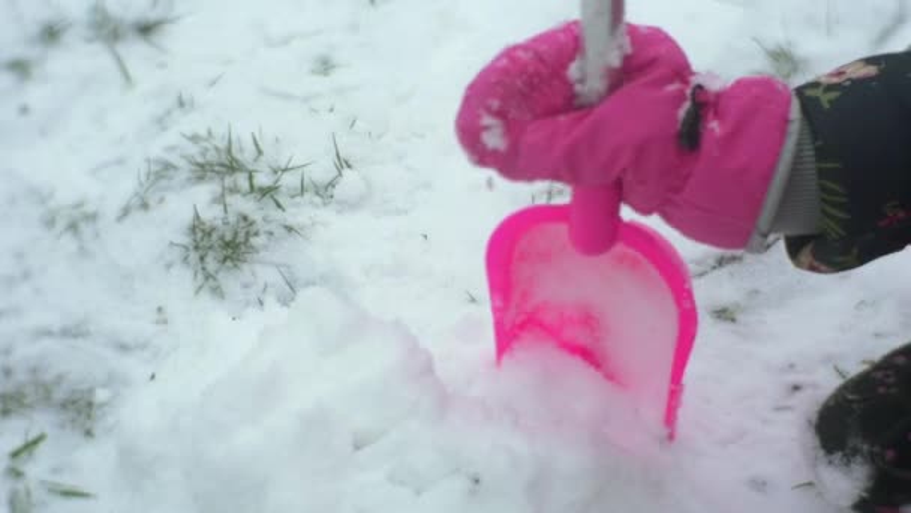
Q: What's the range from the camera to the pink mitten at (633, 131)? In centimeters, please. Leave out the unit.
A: 55.9
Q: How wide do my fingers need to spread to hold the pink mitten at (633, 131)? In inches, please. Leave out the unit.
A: 3.2
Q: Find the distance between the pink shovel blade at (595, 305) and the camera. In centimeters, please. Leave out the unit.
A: 70.4
